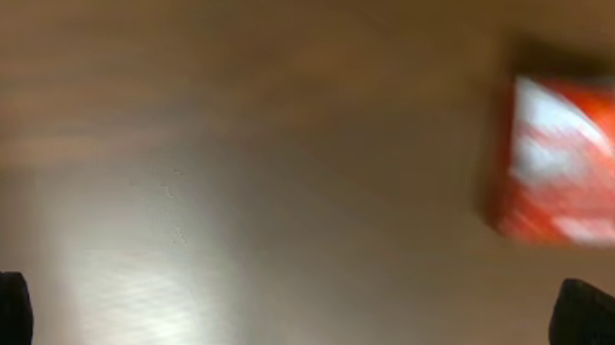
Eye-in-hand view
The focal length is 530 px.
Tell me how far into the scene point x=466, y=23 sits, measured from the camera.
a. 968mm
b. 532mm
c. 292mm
c
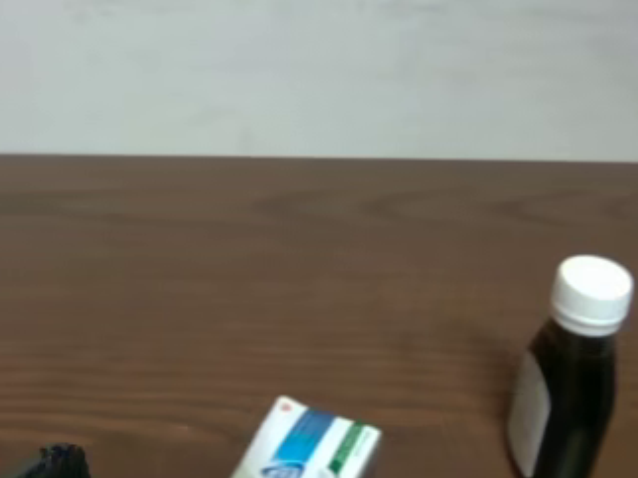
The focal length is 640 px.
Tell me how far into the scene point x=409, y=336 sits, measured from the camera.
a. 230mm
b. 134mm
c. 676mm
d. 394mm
d
